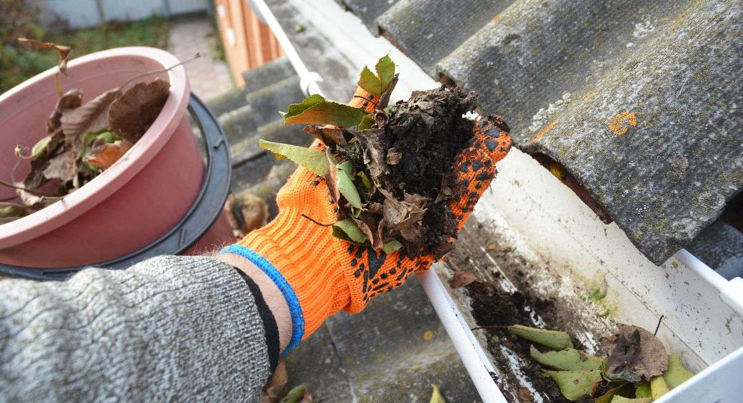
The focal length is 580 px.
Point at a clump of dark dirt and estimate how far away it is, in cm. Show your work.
Location: (413, 168)
Opposite edges: (402, 250), (430, 90)
Size in the image = sqrt((430 - 402)**2 + (250 - 90)**2) = 162 px
Real size ~ 12.5 cm
Distance from the camera = focal length * real size / size in the image = 580 * 12.5 / 162 = 44.8 cm
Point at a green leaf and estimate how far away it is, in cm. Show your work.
Location: (323, 112)
Opposite edges: (283, 112), (364, 114)
Size in the image = sqrt((364 - 283)**2 + (114 - 112)**2) = 81 px
Real size ~ 6.5 cm
Distance from the camera = focal length * real size / size in the image = 580 * 6.5 / 81 = 46.5 cm
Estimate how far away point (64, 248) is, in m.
0.587
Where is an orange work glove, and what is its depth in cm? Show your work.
Location: (338, 260)
Opposite edges: (273, 280), (509, 144)
Size in the image = sqrt((509 - 273)**2 + (280 - 144)**2) = 272 px
Real size ~ 22.6 cm
Distance from the camera = focal length * real size / size in the image = 580 * 22.6 / 272 = 48.2 cm
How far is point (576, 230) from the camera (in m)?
0.505
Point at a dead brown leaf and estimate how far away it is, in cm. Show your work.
Location: (636, 355)
Opposite edges: (607, 359), (665, 353)
Size in the image = sqrt((665 - 607)**2 + (359 - 353)**2) = 58 px
Real size ~ 4.3 cm
Distance from the camera = focal length * real size / size in the image = 580 * 4.3 / 58 = 43.0 cm
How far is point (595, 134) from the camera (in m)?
0.415
